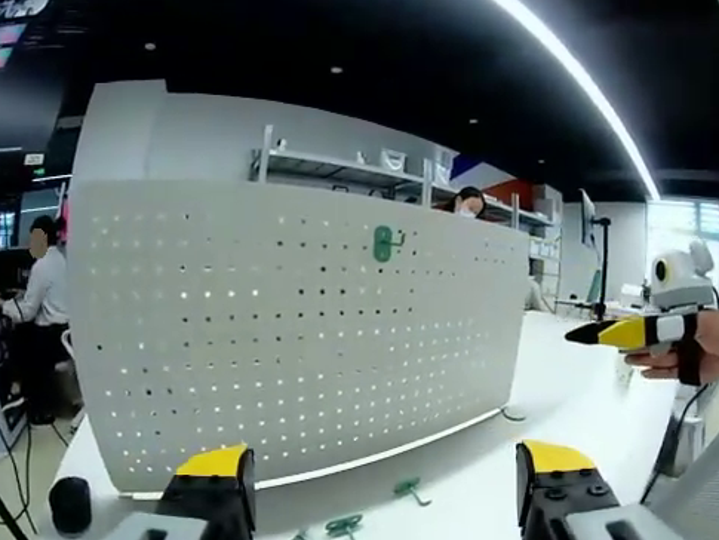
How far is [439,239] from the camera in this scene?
0.436 m

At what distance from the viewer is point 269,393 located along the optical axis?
1.084 feet

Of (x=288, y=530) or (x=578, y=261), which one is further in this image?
(x=578, y=261)

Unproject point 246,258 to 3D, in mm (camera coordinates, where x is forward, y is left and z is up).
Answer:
(313, 117, 13)

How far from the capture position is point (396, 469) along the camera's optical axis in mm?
384

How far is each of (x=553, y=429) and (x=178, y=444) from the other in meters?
0.623

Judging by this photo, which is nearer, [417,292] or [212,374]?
[212,374]

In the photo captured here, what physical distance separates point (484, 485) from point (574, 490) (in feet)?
1.239

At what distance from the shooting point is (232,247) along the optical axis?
305 mm

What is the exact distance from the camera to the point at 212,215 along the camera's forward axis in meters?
0.292

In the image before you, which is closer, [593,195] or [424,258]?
[424,258]

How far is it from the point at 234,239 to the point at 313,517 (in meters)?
0.325

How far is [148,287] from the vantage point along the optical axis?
0.264 metres

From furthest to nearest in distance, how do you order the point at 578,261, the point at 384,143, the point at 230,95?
the point at 578,261, the point at 384,143, the point at 230,95

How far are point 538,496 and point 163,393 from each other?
13.55 inches

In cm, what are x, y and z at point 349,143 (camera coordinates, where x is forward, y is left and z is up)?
(314.2, 12.5, 134.6)

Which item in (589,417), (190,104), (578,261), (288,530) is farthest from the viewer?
(578,261)

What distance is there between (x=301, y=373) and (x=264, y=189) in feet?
0.692

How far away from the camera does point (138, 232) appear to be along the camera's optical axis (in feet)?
0.837

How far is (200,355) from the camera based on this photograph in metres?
0.292

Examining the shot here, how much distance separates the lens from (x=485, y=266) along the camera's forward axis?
1.614ft

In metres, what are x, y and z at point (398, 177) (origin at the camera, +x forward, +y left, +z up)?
(2.786, -0.342, 0.856)

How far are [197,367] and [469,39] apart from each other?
266.9 cm
